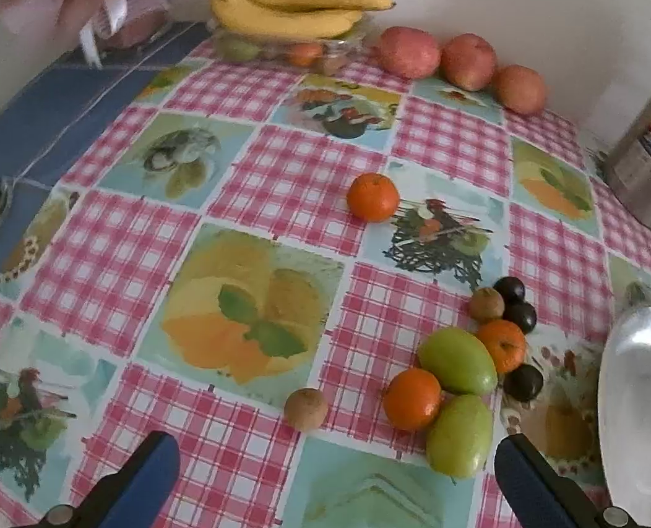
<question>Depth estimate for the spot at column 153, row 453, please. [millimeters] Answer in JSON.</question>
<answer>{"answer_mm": 81}</answer>
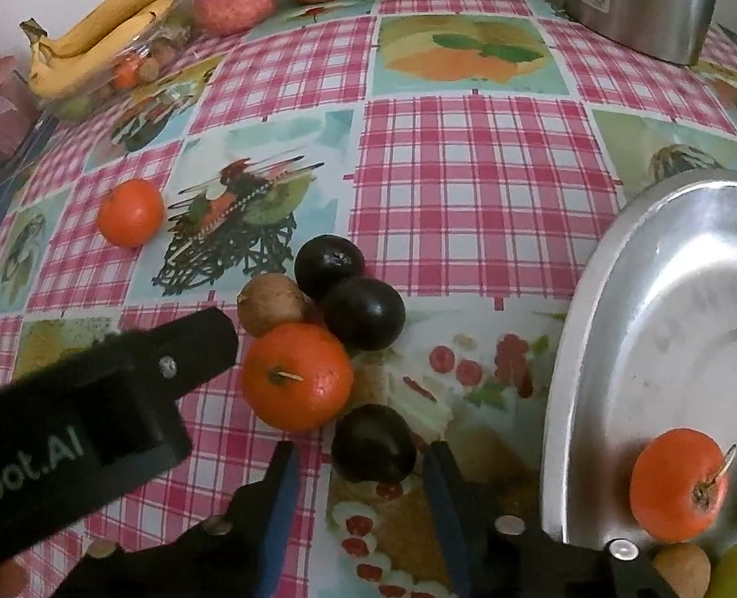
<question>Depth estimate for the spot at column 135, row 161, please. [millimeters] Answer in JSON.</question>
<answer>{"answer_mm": 234}</answer>
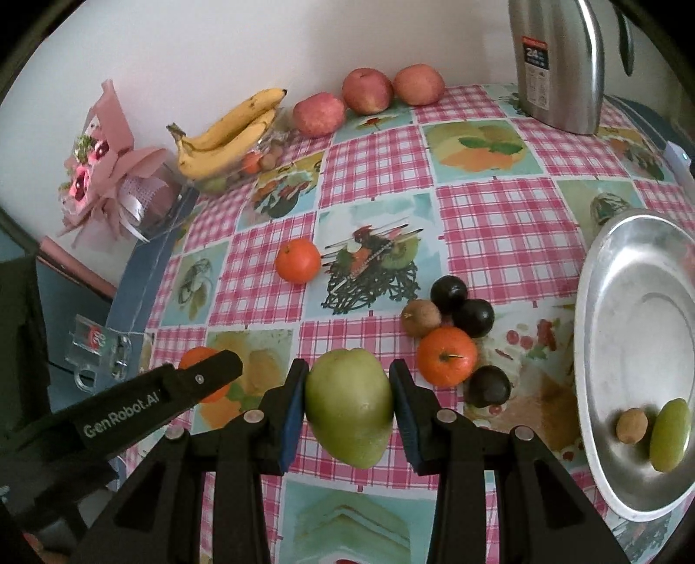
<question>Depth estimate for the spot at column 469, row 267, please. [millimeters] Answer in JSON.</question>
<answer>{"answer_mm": 182}</answer>
